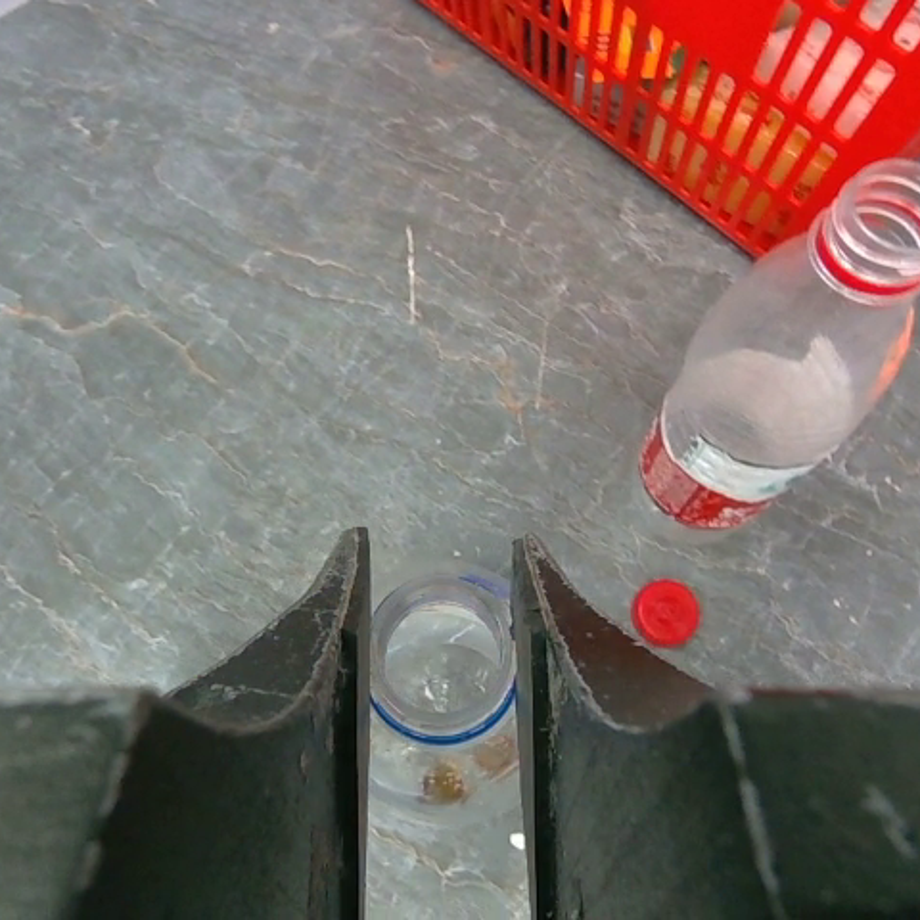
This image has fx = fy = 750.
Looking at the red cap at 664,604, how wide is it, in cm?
3.1
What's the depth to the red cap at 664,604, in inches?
14.2
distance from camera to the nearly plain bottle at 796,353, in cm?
21.9
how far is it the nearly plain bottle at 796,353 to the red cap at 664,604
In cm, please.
17.5
